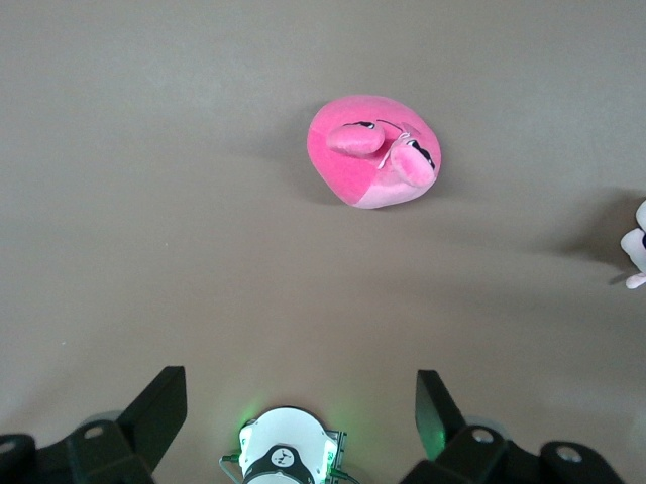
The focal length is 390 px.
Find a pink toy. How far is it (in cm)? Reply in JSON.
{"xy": [373, 150], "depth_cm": 40.7}
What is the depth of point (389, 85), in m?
0.557
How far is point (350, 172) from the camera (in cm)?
46.1
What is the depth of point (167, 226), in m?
0.631
